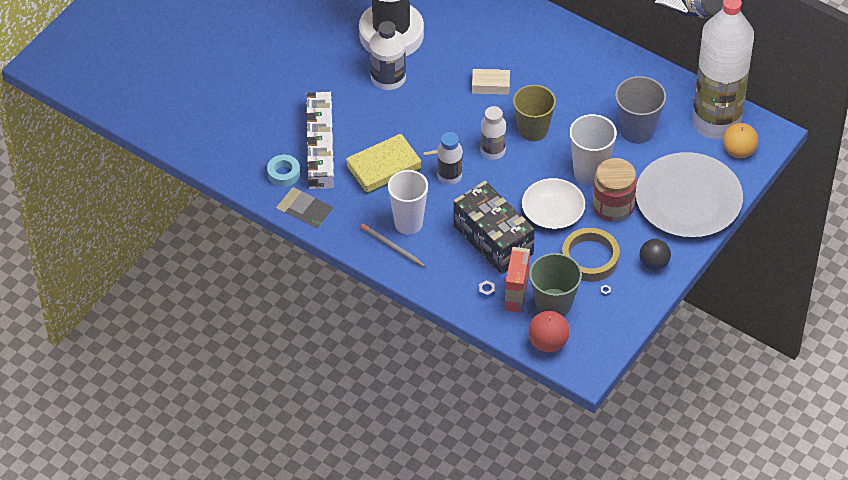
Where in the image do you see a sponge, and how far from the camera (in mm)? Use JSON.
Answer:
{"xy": [382, 163], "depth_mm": 4427}

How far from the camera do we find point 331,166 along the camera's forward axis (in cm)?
441.1

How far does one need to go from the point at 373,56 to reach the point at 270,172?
28.6 cm

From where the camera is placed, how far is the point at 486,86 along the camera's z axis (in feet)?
14.893

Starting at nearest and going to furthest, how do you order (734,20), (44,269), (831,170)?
1. (734,20)
2. (831,170)
3. (44,269)

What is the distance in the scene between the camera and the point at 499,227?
4.284 meters

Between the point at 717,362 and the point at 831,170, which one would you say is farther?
the point at 717,362

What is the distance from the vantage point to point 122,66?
4.601 metres

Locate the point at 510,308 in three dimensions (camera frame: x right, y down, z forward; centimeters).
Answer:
(14.5, 11.5, 426.3)

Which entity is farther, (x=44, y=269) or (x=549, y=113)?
(x=44, y=269)

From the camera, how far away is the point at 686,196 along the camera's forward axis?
14.465ft

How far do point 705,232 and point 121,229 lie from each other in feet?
4.798

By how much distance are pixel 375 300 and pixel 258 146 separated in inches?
36.88

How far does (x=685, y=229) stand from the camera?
14.296 feet

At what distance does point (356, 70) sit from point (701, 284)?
1052 millimetres

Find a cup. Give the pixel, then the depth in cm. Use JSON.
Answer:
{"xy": [590, 145], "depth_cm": 443.0}

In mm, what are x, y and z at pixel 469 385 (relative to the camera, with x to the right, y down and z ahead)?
(94, 299, 5226)

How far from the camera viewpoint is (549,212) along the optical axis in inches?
172.83

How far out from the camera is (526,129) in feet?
14.633
